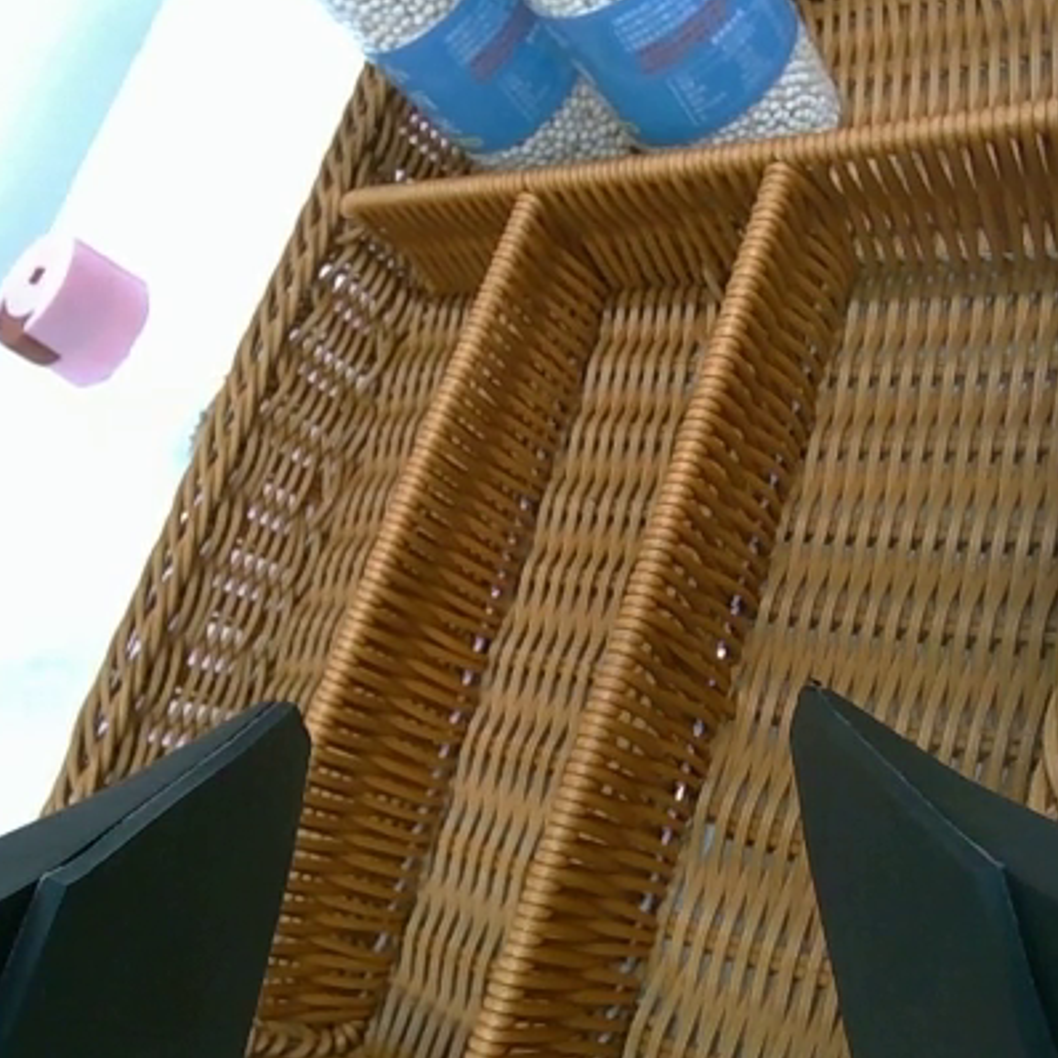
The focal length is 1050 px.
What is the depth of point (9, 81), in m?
0.678
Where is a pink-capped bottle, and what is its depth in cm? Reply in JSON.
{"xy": [73, 309], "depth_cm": 36.2}
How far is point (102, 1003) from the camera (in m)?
0.087
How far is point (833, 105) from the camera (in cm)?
31.4
